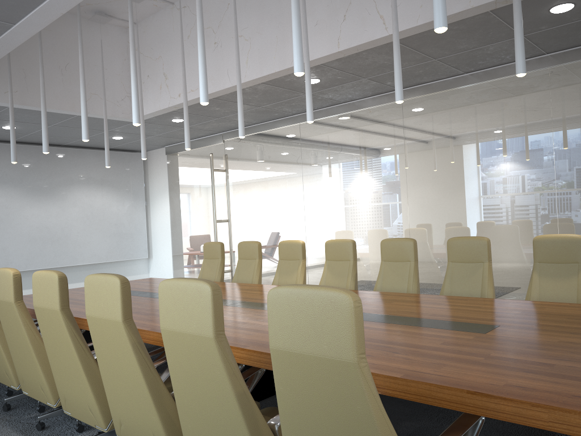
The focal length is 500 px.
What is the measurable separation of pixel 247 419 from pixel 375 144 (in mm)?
5992

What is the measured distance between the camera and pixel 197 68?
23.5 feet

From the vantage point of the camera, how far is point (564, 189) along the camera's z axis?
604cm

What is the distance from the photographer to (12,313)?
157 inches

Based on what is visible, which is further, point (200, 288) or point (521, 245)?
point (521, 245)

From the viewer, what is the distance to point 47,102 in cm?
734

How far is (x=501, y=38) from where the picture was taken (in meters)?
5.43

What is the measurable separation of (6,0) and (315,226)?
5.68 metres

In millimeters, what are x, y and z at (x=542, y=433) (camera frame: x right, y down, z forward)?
(1849, 1582, 3697)

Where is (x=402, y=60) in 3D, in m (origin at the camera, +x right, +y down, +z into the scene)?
(1.34, -1.88, 6.02)

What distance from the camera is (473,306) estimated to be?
404 centimetres

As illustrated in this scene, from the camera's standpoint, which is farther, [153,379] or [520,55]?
[520,55]

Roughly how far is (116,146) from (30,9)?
7181 millimetres

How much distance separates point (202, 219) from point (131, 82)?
6123mm

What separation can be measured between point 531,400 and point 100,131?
887 cm

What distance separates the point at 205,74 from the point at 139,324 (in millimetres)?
2067

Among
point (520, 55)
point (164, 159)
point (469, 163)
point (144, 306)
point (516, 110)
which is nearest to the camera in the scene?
point (520, 55)

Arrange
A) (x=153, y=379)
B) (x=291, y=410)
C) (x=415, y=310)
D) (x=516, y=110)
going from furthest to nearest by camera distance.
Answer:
(x=516, y=110), (x=415, y=310), (x=153, y=379), (x=291, y=410)

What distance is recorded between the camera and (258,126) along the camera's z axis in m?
9.41

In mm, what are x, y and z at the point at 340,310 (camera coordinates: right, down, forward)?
(181, 335, 1817)

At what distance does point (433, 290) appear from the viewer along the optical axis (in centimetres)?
721

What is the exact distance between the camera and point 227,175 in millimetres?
10073
